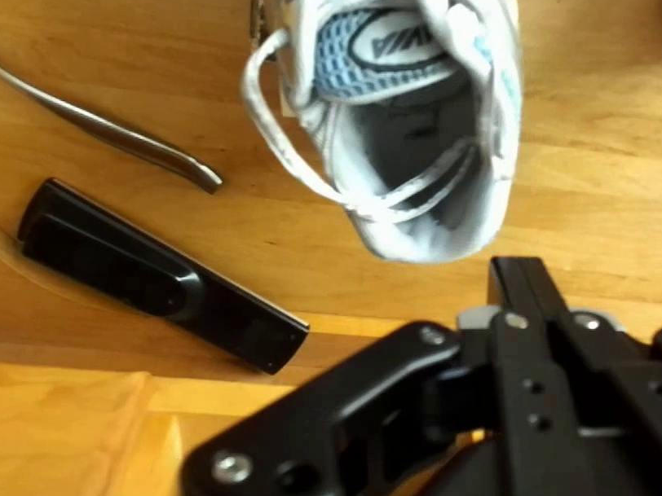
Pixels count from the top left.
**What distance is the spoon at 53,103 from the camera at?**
35.1 cm

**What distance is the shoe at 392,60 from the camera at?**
17.2 cm

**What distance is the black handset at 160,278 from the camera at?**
40.4 cm

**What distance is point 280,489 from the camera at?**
8.7 cm

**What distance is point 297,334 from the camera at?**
42.5 cm

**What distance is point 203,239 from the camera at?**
41.6 cm

